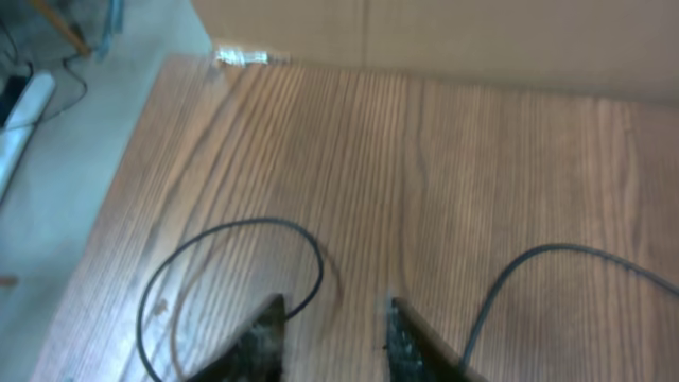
The distance of the surface at (x=343, y=195) from the surface at (x=598, y=73) is about 0.235 meters.
Depth-wise, the surface at (x=145, y=223) exceeds the surface at (x=413, y=329) by 0.217 meters.
The surface at (x=343, y=195) has a depth from the camera of 0.286 meters.
Measured point to point, the surface at (x=145, y=223) and the surface at (x=29, y=246) are 1.077 meters apart.
Taking the surface at (x=233, y=287) as the reference, the surface at (x=29, y=246) is farther away by 0.761 meters.
The camera depth at the surface at (x=598, y=73) is 0.283 meters.
